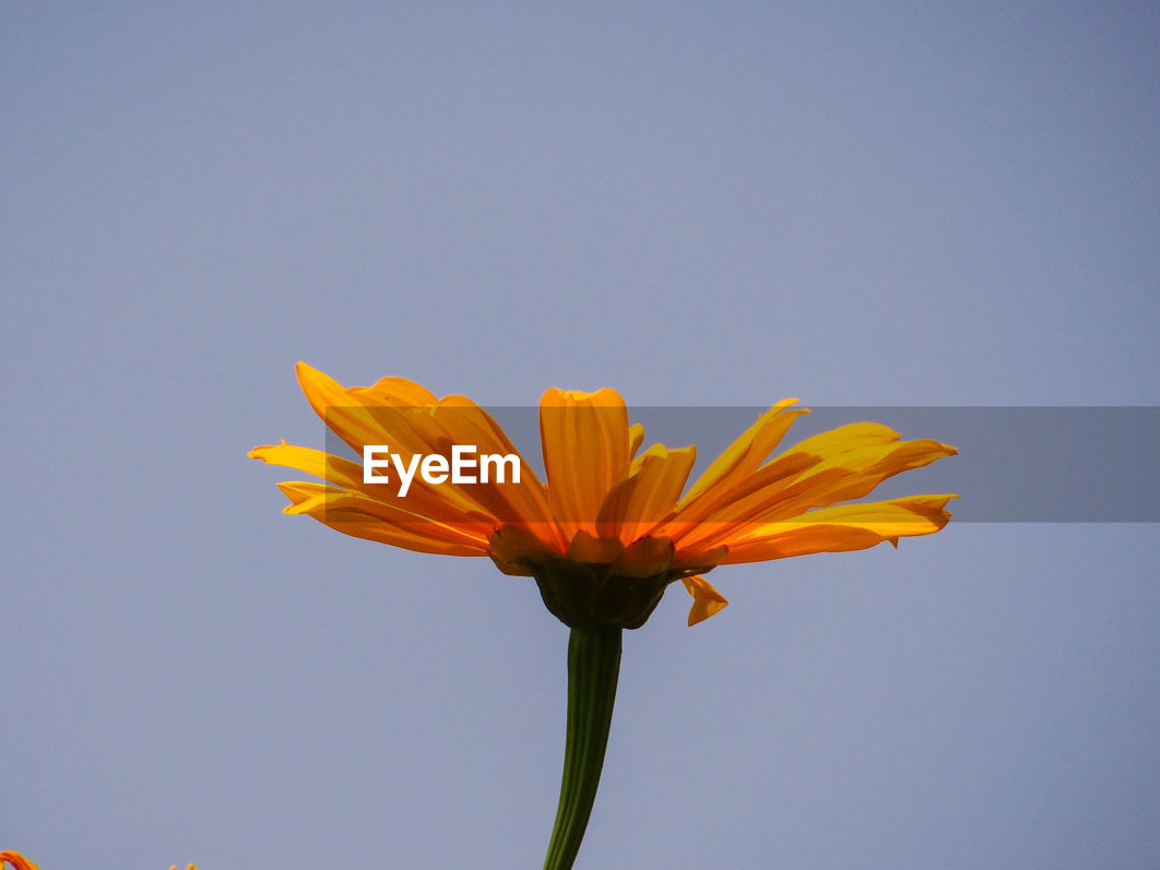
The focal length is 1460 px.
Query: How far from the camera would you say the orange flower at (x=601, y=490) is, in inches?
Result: About 6.2in
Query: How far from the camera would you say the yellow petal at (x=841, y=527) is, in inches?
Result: About 5.9in
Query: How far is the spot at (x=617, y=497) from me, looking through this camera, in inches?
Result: About 6.0in
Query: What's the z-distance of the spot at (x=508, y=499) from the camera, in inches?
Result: About 6.2in
